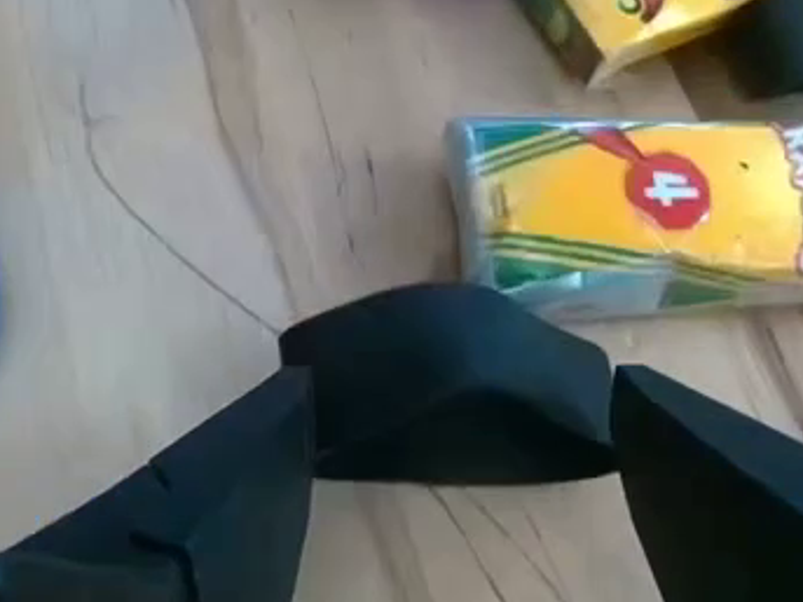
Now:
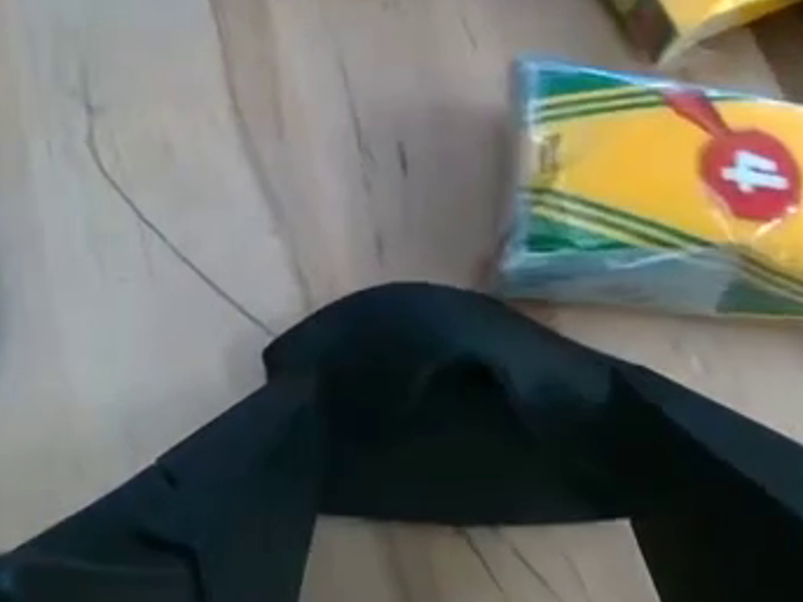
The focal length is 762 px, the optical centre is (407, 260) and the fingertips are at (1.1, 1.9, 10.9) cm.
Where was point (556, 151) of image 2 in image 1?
[504, 198]
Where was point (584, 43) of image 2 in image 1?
[524, 69]
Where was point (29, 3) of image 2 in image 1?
[32, 33]
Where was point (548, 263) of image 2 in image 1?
[517, 295]
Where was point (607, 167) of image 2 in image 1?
[549, 205]
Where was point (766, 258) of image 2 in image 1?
[695, 259]
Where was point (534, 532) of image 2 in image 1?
[497, 488]
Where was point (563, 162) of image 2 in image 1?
[512, 207]
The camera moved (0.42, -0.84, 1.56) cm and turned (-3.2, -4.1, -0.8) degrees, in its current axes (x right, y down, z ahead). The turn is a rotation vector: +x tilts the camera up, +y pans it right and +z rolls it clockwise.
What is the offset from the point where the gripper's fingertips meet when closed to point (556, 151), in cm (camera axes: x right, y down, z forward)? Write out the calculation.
Same point in image 1: (504, 198)
Lens distortion: small
Corrected for the turn = (504, 198) rotated by (3.2, 4.1, 0.8) degrees = (562, 156)
Parallax in x = 562 - 556 = 6 px, too small to triangulate
Estimated depth ≈ 10.4 cm
Right of the camera = (x - centre x) * depth / focal length = (556 - 407) * 10.4 / 762 = 2.0 cm
Down from the camera = (y - centre y) * depth / focal length = (151 - 260) * 10.4 / 762 = -1.5 cm
Offset = (right, down, depth) - fingertips = (2.0, -1.5, 10.4) - (1.1, 1.9, 10.9) = (0.9, -3.4, -0.5) cm
Between the fingers? no
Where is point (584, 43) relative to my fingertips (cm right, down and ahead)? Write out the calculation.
Same point in image 1: (524, 69)
Lens distortion: small
Corrected for the turn = (524, 69) rotated by (3.2, 4.1, 0.8) degrees = (586, 22)
Parallax in y = 22 - 43 = -21 px
Pixels from centre = 22 - 260 = -238 px
Depth = (focal length * move down - pixels from centre * move ahead) / parallax = (762 * (-0.84) - (-238) * 1.56) / (-21) = (-640.08 - (-371.28)) / (-21) = -268.8 / (-21) = 12.8 cm
Right of the camera = (x - centre x) * depth / focal length = (584 - 407) * 12.8 / 762 = 3.0 cm
Down from the camera = (y - centre y) * depth / focal length = (43 - 260) * 12.8 / 762 = -3.6 cm
Offset = (right, down, depth) - fingertips = (3.0, -3.6, 12.8) - (1.1, 1.9, 10.9) = (1.9, -5.5, 1.9) cm
Between the fingers? no
